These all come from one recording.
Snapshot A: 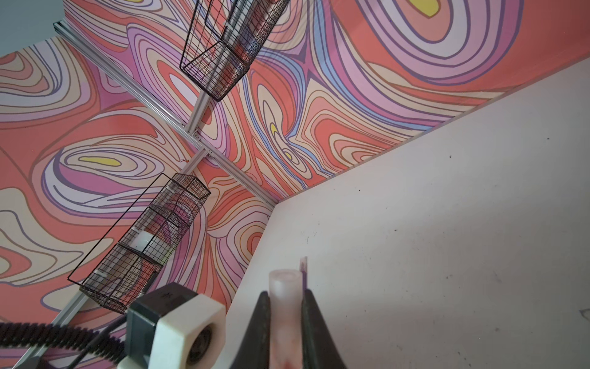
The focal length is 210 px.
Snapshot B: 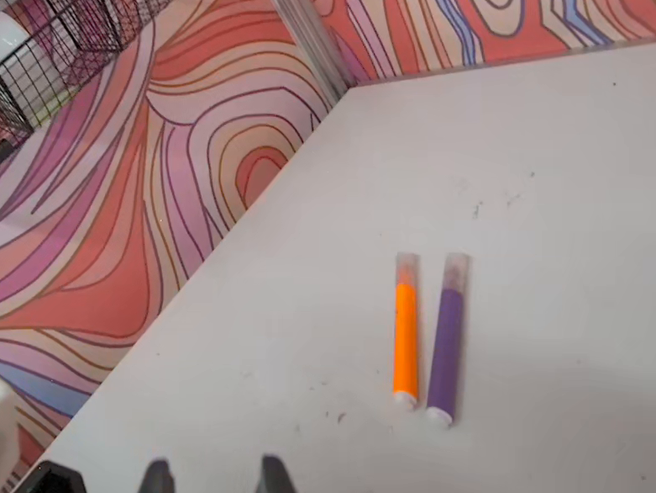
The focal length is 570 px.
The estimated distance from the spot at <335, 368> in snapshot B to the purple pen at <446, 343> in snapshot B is 3.6 inches.
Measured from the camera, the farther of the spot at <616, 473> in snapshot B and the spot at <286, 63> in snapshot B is the spot at <286, 63> in snapshot B.
